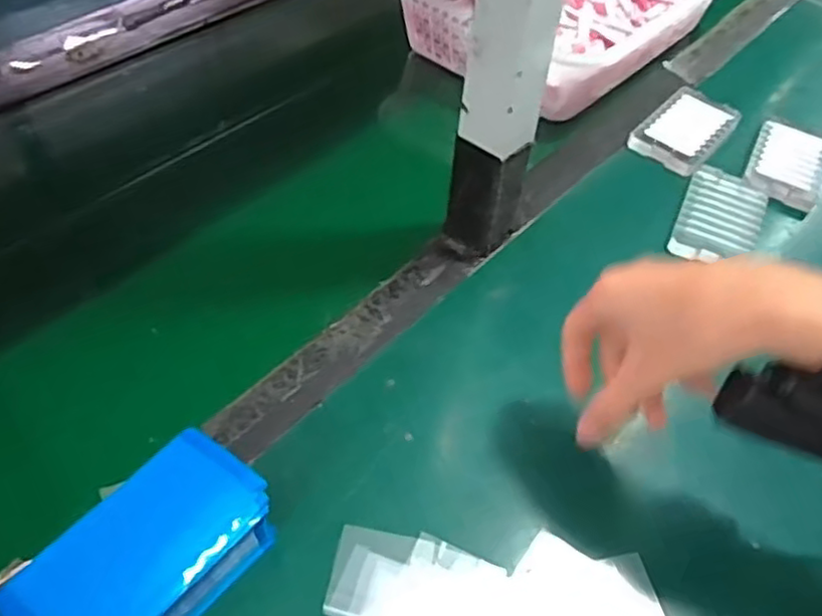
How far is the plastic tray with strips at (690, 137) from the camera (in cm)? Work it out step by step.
Edges: (627, 147), (739, 115)
Actual size ≈ 11.4 cm
Size in the image = √((739 − 627)² + (147 − 115)²) = 116 px
Focal length ≈ 660 px
Depth = focal length × actual size / size in the image = 660 × 11.4 / 116 = 64.9 cm
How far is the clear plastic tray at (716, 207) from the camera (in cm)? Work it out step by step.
Edges: (721, 170), (689, 259)
Actual size ≈ 8.3 cm
Size in the image = √((721 − 689)² + (259 − 170)²) = 95 px
Depth = focal length × actual size / size in the image = 660 × 8.3 / 95 = 57.7 cm
